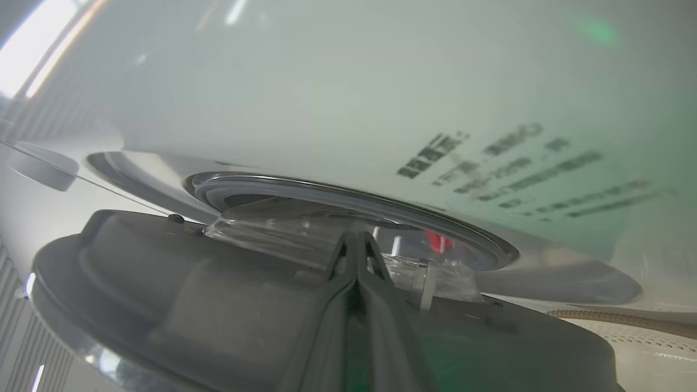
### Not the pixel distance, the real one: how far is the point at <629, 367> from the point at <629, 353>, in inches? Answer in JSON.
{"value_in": 0.9}

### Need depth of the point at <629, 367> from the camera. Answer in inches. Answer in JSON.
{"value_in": 13.4}

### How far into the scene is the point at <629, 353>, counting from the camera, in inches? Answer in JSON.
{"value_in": 13.3}

